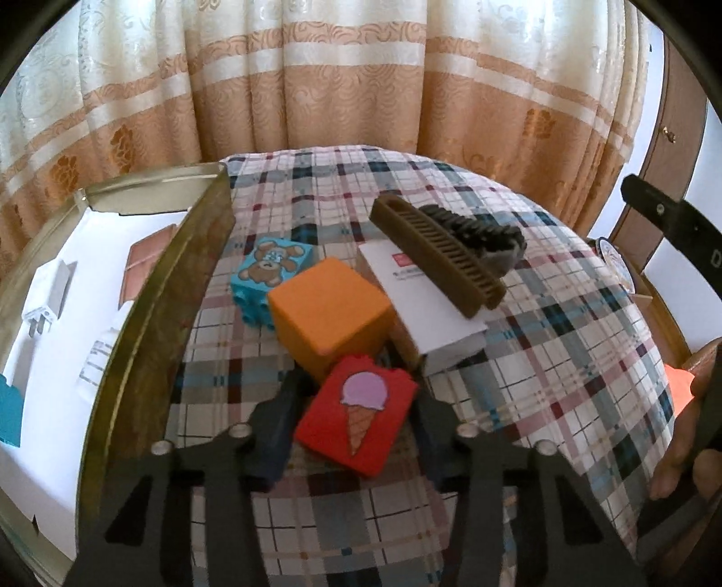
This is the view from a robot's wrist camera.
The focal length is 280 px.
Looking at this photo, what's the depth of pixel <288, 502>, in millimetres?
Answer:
~92 mm
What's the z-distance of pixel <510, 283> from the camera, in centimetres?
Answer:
~18 cm
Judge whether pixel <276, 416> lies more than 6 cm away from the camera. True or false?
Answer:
true
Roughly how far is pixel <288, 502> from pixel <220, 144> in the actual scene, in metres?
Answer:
~0.43 m
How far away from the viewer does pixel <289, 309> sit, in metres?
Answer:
~0.11 m
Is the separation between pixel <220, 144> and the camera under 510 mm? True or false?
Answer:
true
